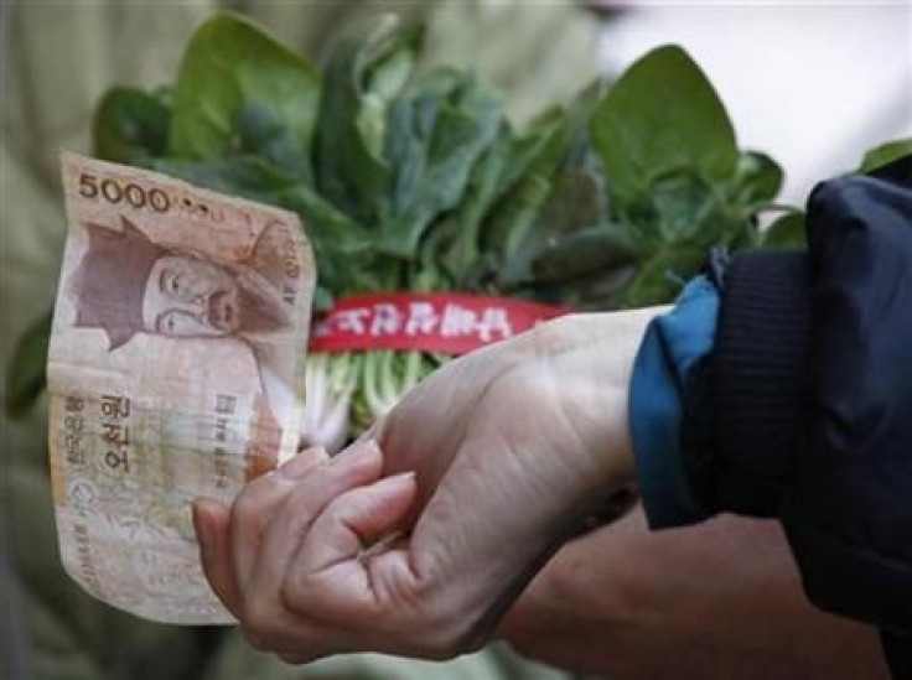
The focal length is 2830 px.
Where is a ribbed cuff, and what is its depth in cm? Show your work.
Position in the image: (751, 387)
Edge pixels: (729, 510), (776, 253)
Apparent size = √((776 - 729)² + (510 - 253)²) = 261 px
Real size ≈ 7.4 cm
Distance = focal length × real size / apparent size = 2830 × 7.4 / 261 = 80.2 cm
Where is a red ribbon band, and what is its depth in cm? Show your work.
Position in the image: (426, 322)
Edge pixels: (312, 327), (568, 310)
Apparent size = √((568 - 312)² + (327 - 310)²) = 257 px
Real size ≈ 10.8 cm
Distance = focal length × real size / apparent size = 2830 × 10.8 / 257 = 118.9 cm
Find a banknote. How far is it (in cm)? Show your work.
Position in the image: (166, 375)
Edge pixels: (140, 613), (188, 186)
Apparent size = √((188 - 140)² + (613 - 186)²) = 430 px
Real size ≈ 13.1 cm
Distance = focal length × real size / apparent size = 2830 × 13.1 / 430 = 86.2 cm
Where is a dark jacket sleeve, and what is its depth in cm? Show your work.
Position in the image: (819, 399)
Edge pixels: (819, 603), (823, 183)
Apparent size = √((823 - 819)² + (603 - 183)²) = 420 px
Real size ≈ 11.7 cm
Distance = focal length × real size / apparent size = 2830 × 11.7 / 420 = 78.8 cm
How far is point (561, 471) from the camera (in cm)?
82.6
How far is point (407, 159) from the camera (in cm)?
123.3
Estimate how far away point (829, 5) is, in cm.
146.0
